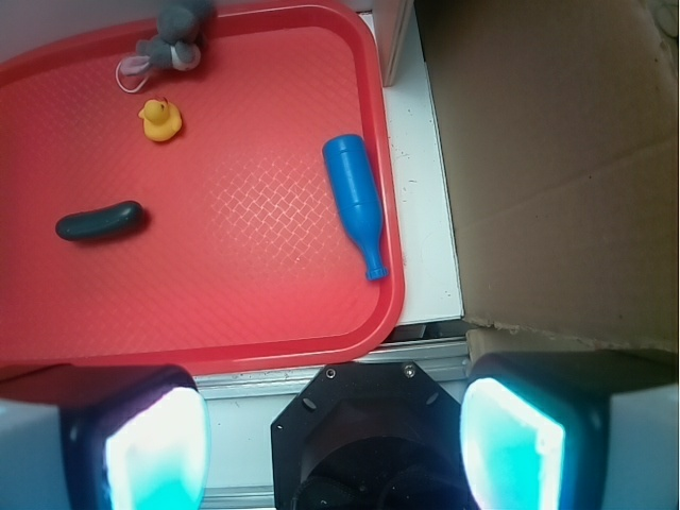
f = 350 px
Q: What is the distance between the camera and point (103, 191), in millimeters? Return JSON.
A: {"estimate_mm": 294}
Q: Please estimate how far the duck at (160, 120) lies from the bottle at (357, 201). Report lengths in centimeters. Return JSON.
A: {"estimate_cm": 17.3}
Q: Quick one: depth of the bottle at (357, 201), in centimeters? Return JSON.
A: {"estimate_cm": 26.0}
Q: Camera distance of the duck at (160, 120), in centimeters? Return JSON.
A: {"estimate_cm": 27.9}
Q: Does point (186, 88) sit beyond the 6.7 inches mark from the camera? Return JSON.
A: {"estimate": true}
